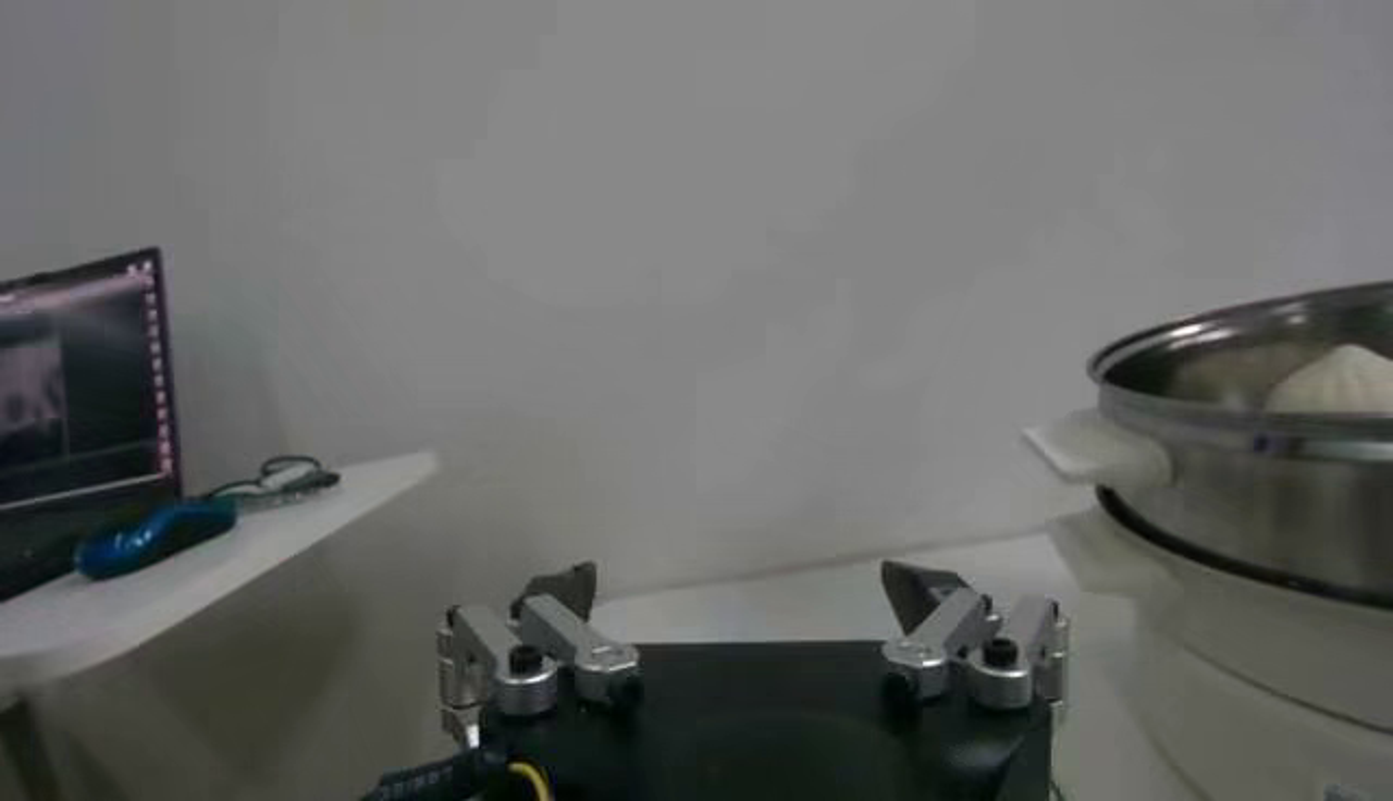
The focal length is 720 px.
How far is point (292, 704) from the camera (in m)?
0.88
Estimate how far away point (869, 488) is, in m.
0.72
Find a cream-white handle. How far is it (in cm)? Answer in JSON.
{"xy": [1085, 447], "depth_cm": 35.5}
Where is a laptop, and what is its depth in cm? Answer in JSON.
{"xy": [90, 432], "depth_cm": 71.0}
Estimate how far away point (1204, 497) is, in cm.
30.7
